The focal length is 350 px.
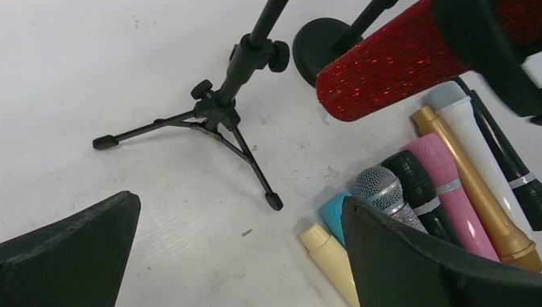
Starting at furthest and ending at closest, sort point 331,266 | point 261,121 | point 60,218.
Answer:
point 261,121 → point 331,266 → point 60,218

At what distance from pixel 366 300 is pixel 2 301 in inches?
4.03

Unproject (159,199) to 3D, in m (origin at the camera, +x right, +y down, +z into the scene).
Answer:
(-0.110, 0.046, 0.334)

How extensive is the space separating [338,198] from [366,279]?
0.252m

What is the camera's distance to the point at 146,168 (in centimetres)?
33.8

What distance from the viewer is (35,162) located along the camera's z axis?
305 millimetres

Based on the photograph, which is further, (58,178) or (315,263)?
(315,263)

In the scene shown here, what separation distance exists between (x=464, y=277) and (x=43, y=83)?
382mm

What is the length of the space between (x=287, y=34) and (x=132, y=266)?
1.076ft

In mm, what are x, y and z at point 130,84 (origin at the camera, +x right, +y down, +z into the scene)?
(-149, -73, 360)

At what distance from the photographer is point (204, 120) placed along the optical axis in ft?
1.176

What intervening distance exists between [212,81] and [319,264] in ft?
0.756

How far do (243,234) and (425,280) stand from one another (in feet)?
0.937

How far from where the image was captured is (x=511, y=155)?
1.541 feet

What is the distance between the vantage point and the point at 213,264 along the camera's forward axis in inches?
13.08

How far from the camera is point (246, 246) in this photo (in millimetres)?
349

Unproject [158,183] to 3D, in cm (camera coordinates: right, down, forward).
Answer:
(-11.3, 3.0, 33.8)

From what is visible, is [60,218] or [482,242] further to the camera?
[482,242]

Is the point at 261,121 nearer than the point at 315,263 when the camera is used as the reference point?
No

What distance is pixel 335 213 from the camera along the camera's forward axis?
1.172 ft

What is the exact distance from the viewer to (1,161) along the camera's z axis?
296mm

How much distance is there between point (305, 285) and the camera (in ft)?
1.170

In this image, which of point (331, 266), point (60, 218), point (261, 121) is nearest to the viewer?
point (60, 218)
